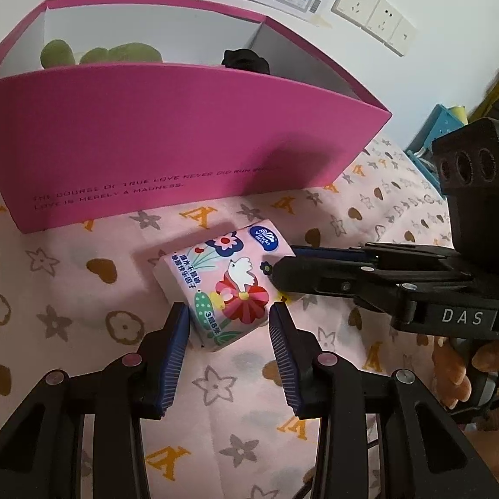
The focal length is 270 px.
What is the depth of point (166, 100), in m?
0.106
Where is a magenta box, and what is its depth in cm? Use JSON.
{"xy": [93, 141], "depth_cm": 10.6}
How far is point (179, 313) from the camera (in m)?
0.106
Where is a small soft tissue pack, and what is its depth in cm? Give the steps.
Location: (220, 275)
Edge pixels: (210, 240), (258, 325)
Size in pixels = sqrt((258 - 210)**2 + (325 - 240)**2) = 98 px
True size ~ 5.0 cm
Depth = focal length * true size / size in pixels = 270 * 5.0 / 98 = 13.8 cm
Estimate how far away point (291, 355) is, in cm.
8.1
